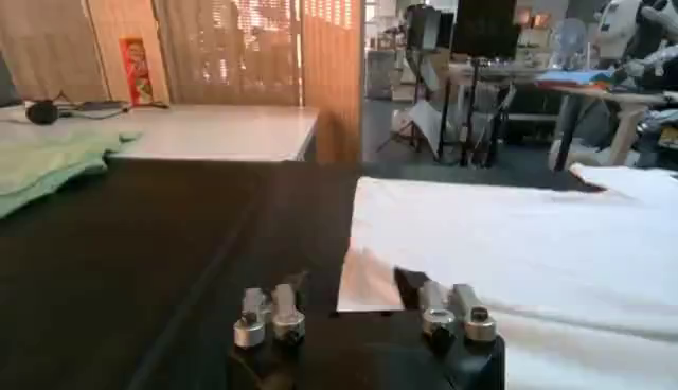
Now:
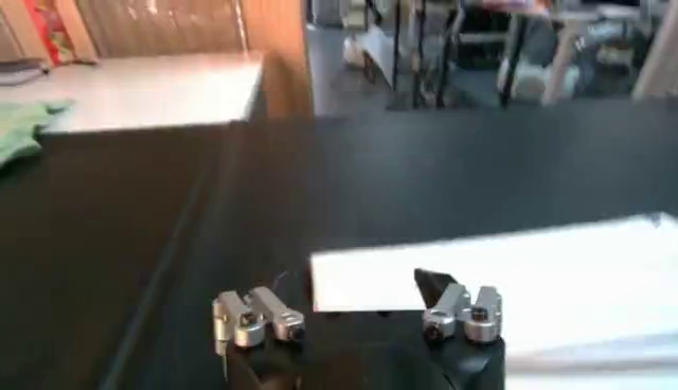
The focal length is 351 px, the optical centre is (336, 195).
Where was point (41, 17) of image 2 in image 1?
[132, 66]
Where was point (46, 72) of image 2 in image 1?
[125, 111]
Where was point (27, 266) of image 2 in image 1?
[68, 270]
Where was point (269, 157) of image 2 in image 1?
[318, 195]
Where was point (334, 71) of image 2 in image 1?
[381, 137]
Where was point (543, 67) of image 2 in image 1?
[600, 149]
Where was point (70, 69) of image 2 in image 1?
[146, 110]
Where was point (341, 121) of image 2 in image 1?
[393, 169]
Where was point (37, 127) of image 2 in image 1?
[107, 152]
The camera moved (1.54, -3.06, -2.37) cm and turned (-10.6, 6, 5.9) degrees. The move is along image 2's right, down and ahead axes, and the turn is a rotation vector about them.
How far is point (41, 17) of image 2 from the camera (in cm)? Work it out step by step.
Same point in image 1: (132, 66)
Lens distortion: small
Corrected for the turn = (132, 66) rotated by (10.6, -6, -5.9) degrees = (39, 1)
Parallax in y = 1 - 17 = -16 px
Pixels from centre = 1 - 195 = -194 px
Depth = (focal length * move down - pixels from centre * move ahead) / parallax = (351 * (-3.06) - (-194) * (-2.37)) / (-16) = (-1074.06 - 459.78) / (-16) = -1533.84 / (-16) = 95.9 cm
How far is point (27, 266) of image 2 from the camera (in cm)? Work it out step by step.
Same point in image 1: (68, 270)
Lens distortion: small
Corrected for the turn = (68, 270) rotated by (10.6, -6, -5.9) degrees = (21, 238)
Parallax in y = 238 - 266 = -28 px
Pixels from centre = 238 - 195 = 43 px
Depth = (focal length * move down - pixels from centre * move ahead) / parallax = (351 * (-3.06) - 43 * (-2.37)) / (-28) = (-1074.06 - (-101.91)) / (-28) = -972.15 / (-28) = 34.7 cm
